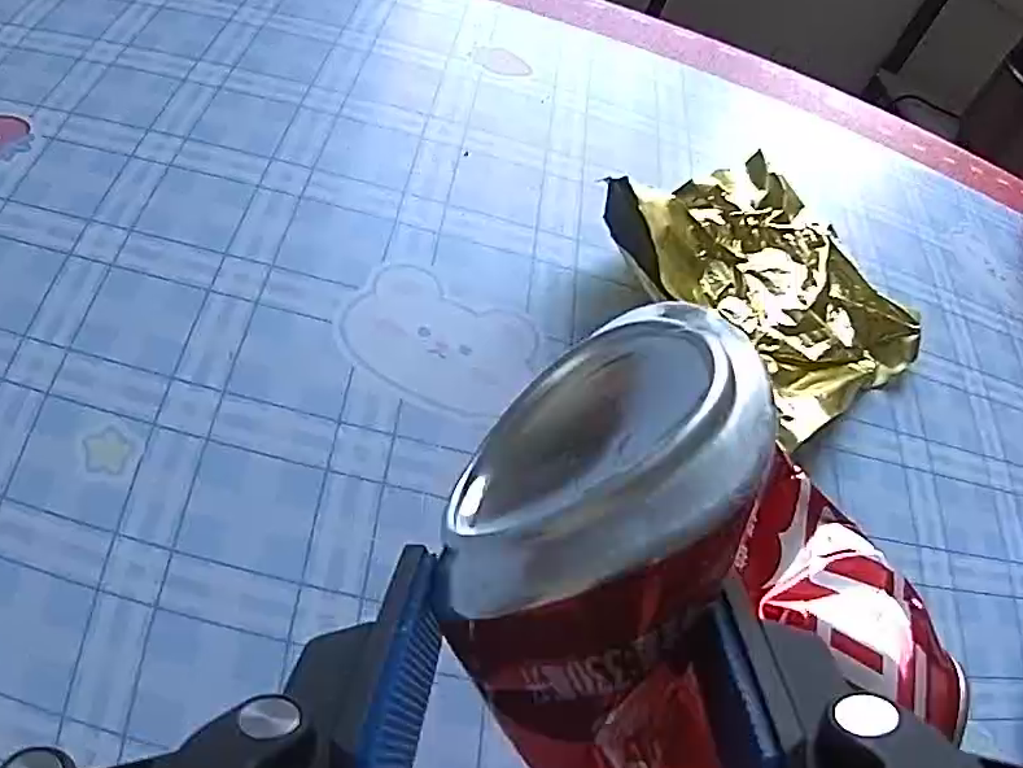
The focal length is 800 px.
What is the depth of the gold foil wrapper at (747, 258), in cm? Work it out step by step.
Physical size ≈ 10.8 cm
Opposite edges: (685, 183), (859, 391)
Size in the image = sqrt((859 - 685)^2 + (391 - 183)^2) = 271 px
Depth = focal length * physical size / size in the image = 800 * 10.8 / 271 = 31.9 cm
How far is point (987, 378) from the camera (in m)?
0.349
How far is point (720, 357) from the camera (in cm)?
10.7
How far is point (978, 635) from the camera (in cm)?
25.7
